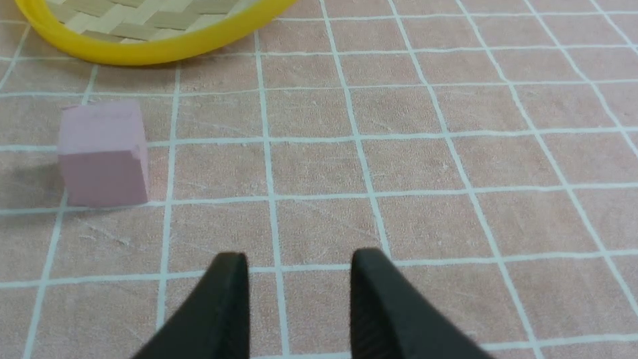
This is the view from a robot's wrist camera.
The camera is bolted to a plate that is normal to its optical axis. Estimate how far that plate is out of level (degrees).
44°.
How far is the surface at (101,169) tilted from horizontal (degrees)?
90°.
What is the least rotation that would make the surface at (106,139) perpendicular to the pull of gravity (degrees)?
0°.
